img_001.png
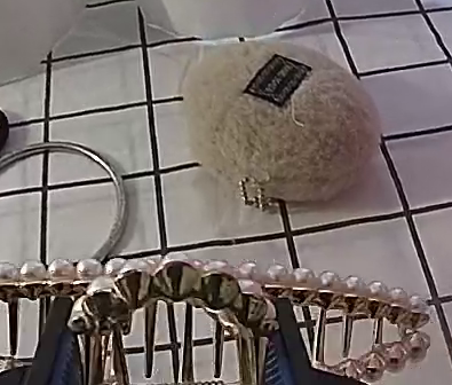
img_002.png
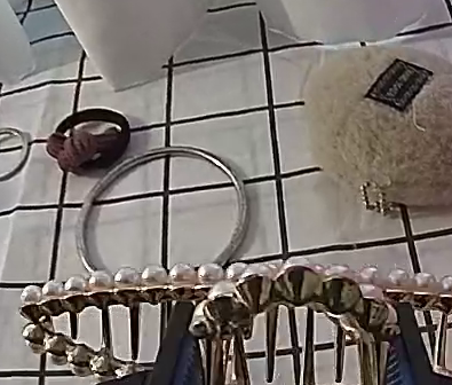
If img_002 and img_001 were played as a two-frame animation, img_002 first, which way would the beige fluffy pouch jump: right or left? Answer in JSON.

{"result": "left"}

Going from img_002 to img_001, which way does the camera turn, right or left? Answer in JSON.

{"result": "right"}

